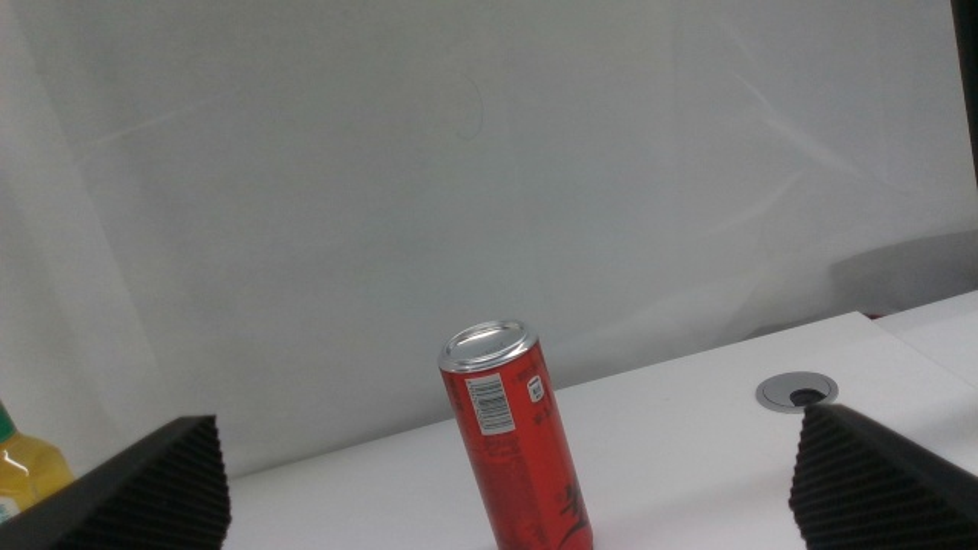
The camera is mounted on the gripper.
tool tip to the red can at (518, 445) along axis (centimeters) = 19.6
